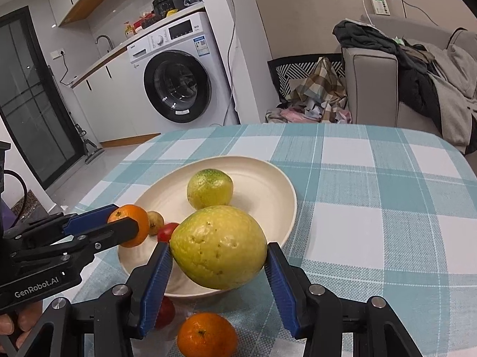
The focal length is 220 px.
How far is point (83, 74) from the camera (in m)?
1.535
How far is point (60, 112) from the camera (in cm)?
172.3
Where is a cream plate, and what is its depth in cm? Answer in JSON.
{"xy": [263, 192], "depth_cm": 24.4}
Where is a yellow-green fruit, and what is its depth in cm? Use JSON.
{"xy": [218, 246], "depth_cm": 9.8}
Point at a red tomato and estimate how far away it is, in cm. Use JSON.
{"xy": [167, 313], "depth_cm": 15.1}
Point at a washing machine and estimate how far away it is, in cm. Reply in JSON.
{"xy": [176, 62], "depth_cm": 103.3}
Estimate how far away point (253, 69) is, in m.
1.050
